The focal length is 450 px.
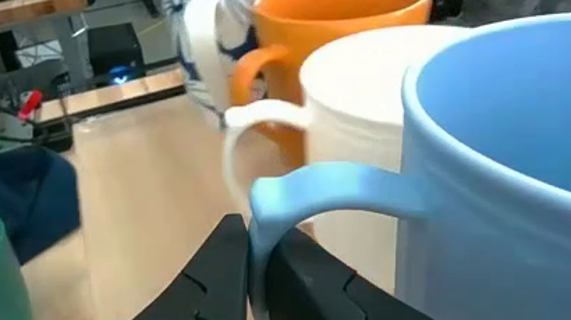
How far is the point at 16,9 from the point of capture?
1.31 m

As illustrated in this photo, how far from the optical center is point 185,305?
0.06 metres

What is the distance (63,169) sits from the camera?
0.52 metres

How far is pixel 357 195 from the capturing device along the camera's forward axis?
92 millimetres

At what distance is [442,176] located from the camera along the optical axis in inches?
3.35

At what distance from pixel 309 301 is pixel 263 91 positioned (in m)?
0.19

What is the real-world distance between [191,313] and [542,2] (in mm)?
3465

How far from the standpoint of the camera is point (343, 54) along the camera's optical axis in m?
0.19

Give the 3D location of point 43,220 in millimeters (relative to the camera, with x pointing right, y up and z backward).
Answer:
(-255, -64, -450)

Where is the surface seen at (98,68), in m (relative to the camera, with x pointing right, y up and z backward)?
(-0.819, 0.401, -1.894)

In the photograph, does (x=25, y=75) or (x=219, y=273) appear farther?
(x=25, y=75)

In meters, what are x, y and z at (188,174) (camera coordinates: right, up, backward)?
(-0.061, -0.009, -0.280)

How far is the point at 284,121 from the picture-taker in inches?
7.16

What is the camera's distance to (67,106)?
2.269 ft

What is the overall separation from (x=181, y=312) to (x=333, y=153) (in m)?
0.11

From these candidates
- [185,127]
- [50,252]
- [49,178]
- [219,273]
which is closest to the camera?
[219,273]

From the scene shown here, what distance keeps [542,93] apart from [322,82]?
71 mm

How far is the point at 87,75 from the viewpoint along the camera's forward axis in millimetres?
1579

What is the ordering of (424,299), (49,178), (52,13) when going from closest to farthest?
(424,299) → (49,178) → (52,13)

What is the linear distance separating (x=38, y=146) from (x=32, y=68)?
7.370 feet

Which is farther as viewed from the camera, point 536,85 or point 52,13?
point 52,13

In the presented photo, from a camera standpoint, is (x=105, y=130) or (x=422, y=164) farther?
(x=105, y=130)

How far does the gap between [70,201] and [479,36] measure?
18.16 inches
